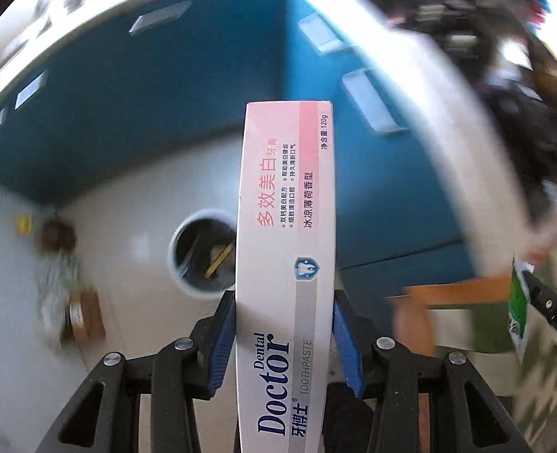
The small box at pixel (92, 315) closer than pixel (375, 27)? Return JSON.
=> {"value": false}
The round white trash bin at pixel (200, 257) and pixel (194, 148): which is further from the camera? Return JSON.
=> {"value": "pixel (194, 148)"}
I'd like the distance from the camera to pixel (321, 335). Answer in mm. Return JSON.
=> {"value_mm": 101}
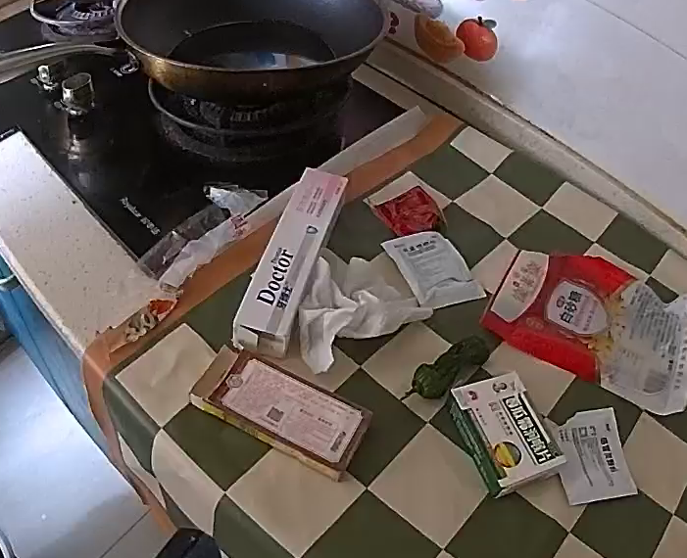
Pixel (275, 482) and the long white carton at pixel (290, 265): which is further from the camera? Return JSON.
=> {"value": "long white carton at pixel (290, 265)"}
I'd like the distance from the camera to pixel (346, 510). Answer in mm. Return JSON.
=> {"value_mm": 436}
